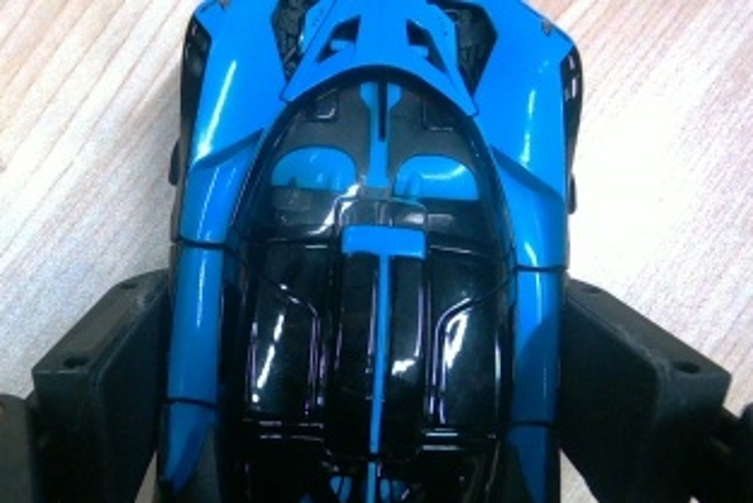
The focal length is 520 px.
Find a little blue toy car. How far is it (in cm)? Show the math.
Position in the image: (371, 155)
Edges: (170, 279), (562, 297)
Apparent span = sqrt((562 - 170)^2 + (297 - 279)^2) = 392 px
Real span: about 5.7 cm
Distance = focal length * real span / apparent span = 520 * 5.7 / 392 = 7.6 cm
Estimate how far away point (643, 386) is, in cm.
6.4
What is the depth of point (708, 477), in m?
0.064
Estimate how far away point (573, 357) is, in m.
0.076
